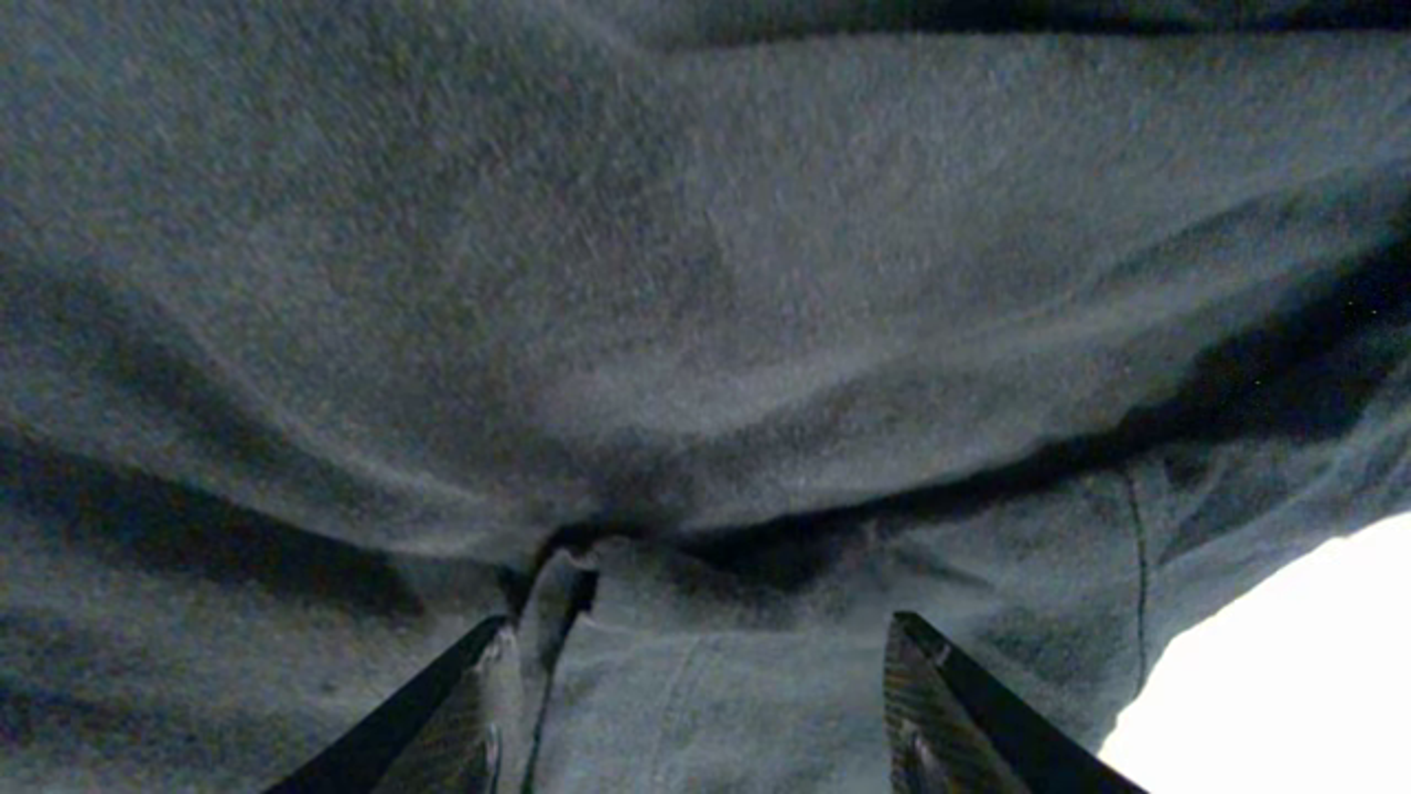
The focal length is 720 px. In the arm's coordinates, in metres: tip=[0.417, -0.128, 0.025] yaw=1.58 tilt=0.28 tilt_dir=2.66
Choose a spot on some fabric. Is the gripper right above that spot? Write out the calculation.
Fabric: at (854, 309)
Spot straight below the gripper: (685, 586)
Gap right in the picture ≈ 0.025 m
Gap up in the picture ≈ 0.044 m
Picture right, in the arm's axes = (cos(yaw), sin(yaw)) = (cos(1.58), sin(1.58)) = (-0.009, 1.000)
Picture up, in the arm's axes = (-sin(yaw), cos(yaw)) = (-1.000, -0.009)
Move = gap right · picture right + gap up · picture up = 0.025 · (-0.009, 1.000) + 0.044 · (-1.000, -0.009) = (-0.044, 0.025) m
New position = tip + move = (0.417, -0.128) + (-0.044, 0.025) = (0.373, -0.103) m
Length of the move = √((-0.044)² + 0.025²) = 0.051 m
Lined up (within 0.02 m)? 0.051 ≥ 0.02, so no
